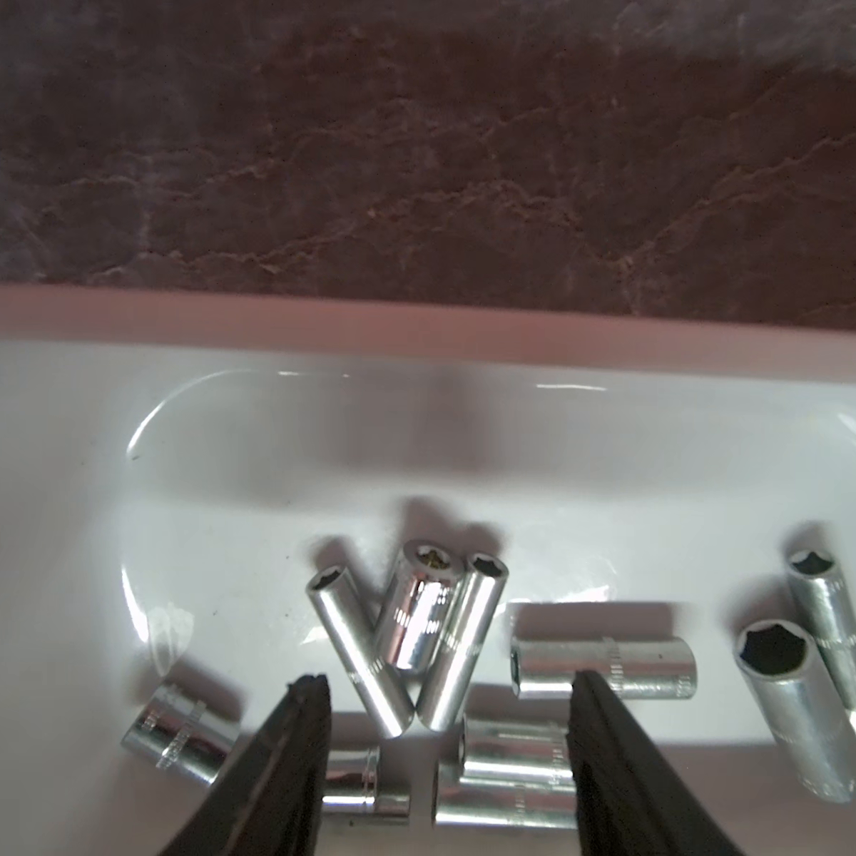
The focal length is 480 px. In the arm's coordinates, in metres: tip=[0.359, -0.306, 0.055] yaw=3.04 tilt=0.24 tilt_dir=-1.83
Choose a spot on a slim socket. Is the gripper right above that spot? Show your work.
Slim socket: pixel (332, 590)
Where the gripper would land: (444, 607)
Offset right in the image ~ -0.028 m
Offset up in the image ~ 0.003 m
Image right, in the arm's axes = (cos(yaw), sin(yaw)) = (cos(3.04), sin(3.04)) = (-0.995, 0.101)
Image up, in the arm's axes = (-sin(yaw), cos(yaw)) = (-0.101, -0.995)
Move = offset right * image right + offset up * image up = -0.028 * (-0.995, 0.101) + 0.003 * (-0.101, -0.995) = (0.028, -0.006) m
Target = tip + move = (0.359, -0.306) + (0.028, -0.006) = (0.387, -0.312) m
Distance to move = sqrt(0.028**2 + (-0.006)**2) = 0.029 m
Lined up (within 0.02 m)? 0.029 >= 0.02, so no
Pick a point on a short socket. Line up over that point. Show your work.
Short socket: pixel (426, 572)
Where the gripper would land: (444, 607)
Offset right in the image ~ -0.004 m
Offset up in the image ~ 0.010 m
Image right, in the arm's axes = (cos(yaw), sin(yaw)) = (cos(3.04), sin(3.04)) = (-0.995, 0.101)
Image up, in the arm's axes = (-sin(yaw), cos(yaw)) = (-0.101, -0.995)
Move = offset right * image right + offset up * image up = -0.004 * (-0.995, 0.101) + 0.010 * (-0.101, -0.995) = (0.003, -0.010) m
Target = tip + move = (0.359, -0.306) + (0.003, -0.010) = (0.362, -0.316) m
Distance to move = sqrt(0.003**2 + (-0.010)**2) = 0.010 m
Lined up already (within 0.02 m)? 0.010 < 0.02, so yes
